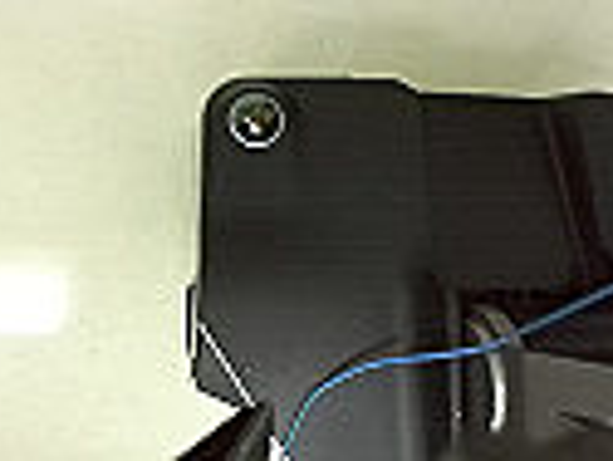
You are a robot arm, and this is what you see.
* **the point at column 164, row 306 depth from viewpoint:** 0.729 m
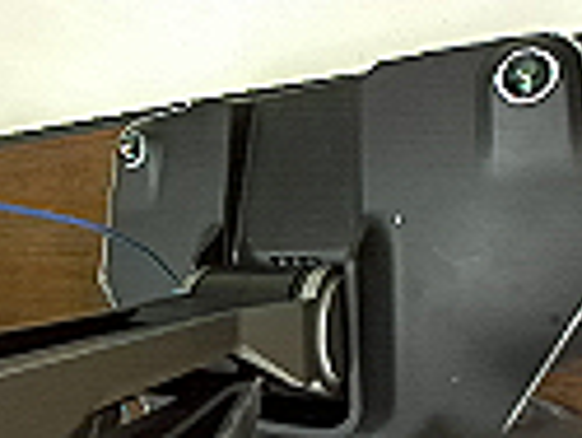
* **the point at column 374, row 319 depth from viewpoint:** 0.433 m
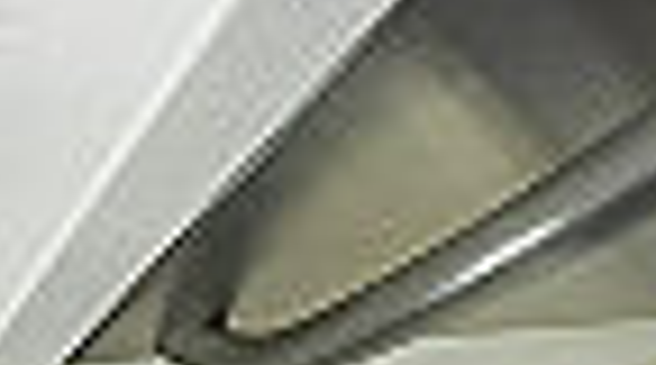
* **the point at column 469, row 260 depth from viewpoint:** 0.225 m
